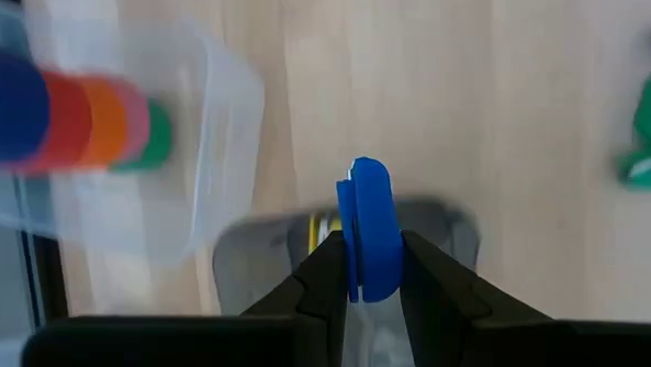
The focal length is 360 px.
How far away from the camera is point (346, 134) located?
0.253 meters

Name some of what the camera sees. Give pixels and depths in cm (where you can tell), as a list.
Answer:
- blue stapler [368, 228]: 9.7 cm
- clear bin [227, 132]

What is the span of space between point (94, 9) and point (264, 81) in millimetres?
165

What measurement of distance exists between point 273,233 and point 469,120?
0.162 m

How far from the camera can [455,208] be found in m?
0.237

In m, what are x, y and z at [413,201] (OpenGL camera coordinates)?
(0.061, -0.013, -0.244)

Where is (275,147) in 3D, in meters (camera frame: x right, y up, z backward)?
(-0.038, 0.027, -0.268)

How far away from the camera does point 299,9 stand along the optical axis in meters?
0.253

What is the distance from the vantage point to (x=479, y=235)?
0.770 ft

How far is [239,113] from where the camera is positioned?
0.897ft

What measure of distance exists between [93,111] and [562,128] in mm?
285

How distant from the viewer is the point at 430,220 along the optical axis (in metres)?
0.240

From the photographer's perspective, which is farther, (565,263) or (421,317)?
(565,263)

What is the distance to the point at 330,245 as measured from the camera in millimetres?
92

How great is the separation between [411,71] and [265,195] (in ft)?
0.454

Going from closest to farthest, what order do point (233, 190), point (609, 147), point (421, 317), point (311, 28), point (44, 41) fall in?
point (421, 317), point (609, 147), point (311, 28), point (233, 190), point (44, 41)

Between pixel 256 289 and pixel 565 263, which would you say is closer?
pixel 565 263

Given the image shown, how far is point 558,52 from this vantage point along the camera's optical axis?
21.2cm
